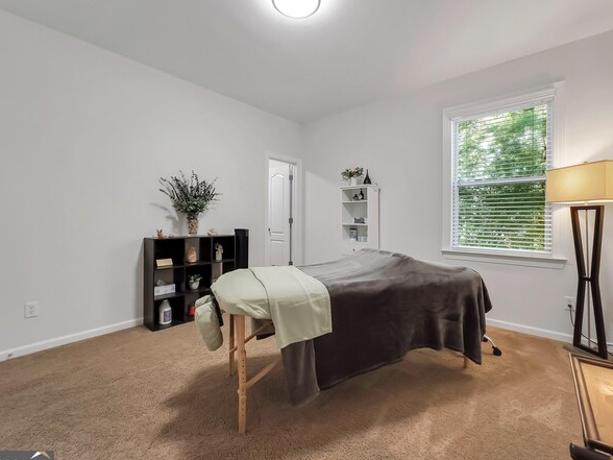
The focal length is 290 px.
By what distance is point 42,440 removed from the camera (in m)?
1.52

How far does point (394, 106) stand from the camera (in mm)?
3778

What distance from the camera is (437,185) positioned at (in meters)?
3.43

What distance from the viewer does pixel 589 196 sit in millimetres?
2119

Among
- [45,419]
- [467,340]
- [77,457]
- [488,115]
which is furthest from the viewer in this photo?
[488,115]

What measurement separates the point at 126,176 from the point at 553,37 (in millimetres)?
4225

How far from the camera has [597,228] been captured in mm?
2310

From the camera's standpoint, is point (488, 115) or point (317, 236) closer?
point (488, 115)

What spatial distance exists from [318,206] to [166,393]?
3299 millimetres

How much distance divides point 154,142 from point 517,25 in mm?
3590

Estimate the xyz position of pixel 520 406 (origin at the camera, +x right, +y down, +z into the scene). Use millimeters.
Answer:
(1291, 1059, 1747)

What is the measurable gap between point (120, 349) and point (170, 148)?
2.10 meters

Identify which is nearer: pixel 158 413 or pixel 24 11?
pixel 158 413

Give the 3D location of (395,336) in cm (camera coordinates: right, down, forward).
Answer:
(56, 67, 183)

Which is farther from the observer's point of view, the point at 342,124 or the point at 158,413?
the point at 342,124

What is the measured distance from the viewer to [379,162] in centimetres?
393

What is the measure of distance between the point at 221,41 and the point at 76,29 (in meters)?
1.23

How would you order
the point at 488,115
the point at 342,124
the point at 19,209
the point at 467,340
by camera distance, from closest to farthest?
the point at 467,340 < the point at 19,209 < the point at 488,115 < the point at 342,124

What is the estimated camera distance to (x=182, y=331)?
3014mm

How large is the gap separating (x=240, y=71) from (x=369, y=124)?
1834 mm

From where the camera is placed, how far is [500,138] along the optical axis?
3.04m

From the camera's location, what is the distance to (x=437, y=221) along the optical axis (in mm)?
3443

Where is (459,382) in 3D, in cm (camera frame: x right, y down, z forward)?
(106, 105, 201)
